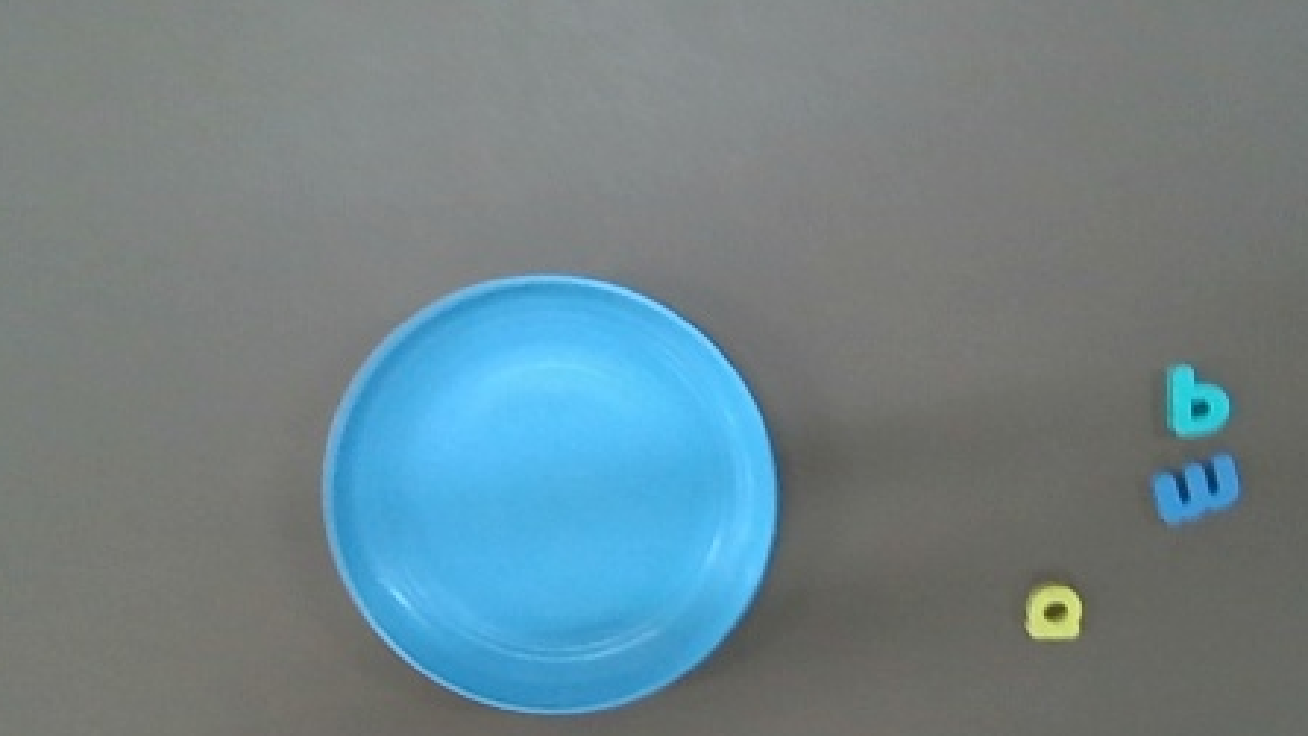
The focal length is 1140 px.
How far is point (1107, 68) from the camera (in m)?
0.48
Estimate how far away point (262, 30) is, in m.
0.48
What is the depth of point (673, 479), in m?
0.51
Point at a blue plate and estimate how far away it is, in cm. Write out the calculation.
Location: (549, 461)
Edges: (324, 495), (775, 495)
Size in pixels = 775 − 324 = 451 px
True size ≈ 19.8 cm
Depth = focal length × true size ÷ size in pixels = 1140 × 19.8 ÷ 451 = 50.0 cm
